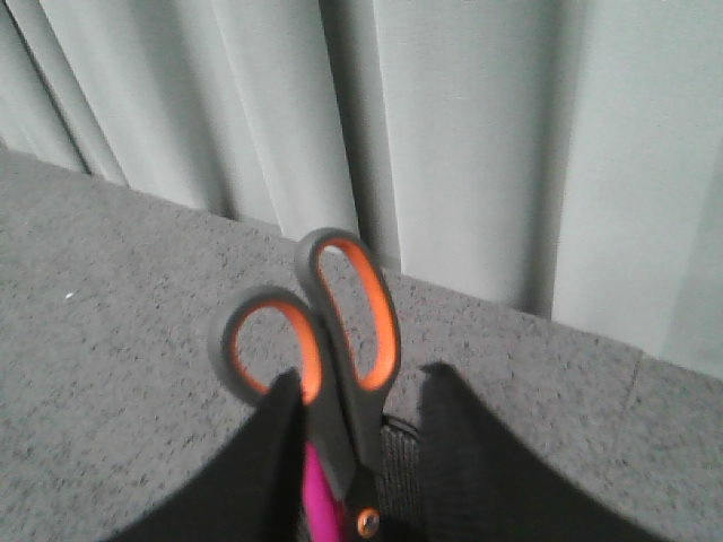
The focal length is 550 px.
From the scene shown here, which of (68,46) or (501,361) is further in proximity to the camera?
(68,46)

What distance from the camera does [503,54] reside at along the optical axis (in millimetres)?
300

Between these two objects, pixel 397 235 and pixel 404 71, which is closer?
pixel 404 71

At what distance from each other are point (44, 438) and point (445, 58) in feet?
1.09

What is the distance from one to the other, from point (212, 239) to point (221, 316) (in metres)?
0.32

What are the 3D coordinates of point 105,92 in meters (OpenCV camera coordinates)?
(-0.220, -0.142, 0.472)

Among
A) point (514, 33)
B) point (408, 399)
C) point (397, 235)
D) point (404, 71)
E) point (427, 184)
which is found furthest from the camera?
point (397, 235)

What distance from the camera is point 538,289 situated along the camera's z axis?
402mm

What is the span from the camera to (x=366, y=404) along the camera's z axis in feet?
0.69

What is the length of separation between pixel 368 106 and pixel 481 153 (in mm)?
90

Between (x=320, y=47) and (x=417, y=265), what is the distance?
17.2 cm

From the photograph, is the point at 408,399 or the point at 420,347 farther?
the point at 420,347

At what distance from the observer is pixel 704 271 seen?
30.8 centimetres

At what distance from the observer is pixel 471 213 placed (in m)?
0.37

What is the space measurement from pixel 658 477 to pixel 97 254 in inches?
17.59

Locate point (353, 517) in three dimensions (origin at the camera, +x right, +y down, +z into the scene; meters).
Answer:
(-0.005, 0.099, 0.212)

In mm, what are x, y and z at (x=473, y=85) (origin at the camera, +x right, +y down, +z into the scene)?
(61, -98, 312)

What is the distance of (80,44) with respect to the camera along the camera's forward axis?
44.8 cm

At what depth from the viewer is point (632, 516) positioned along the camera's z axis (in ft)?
0.92

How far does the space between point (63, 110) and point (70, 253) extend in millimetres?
170

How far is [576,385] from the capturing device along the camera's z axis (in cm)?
33.8

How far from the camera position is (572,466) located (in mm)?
301

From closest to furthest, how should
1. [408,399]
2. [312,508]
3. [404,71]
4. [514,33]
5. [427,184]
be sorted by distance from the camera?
1. [312,508]
2. [514,33]
3. [404,71]
4. [408,399]
5. [427,184]
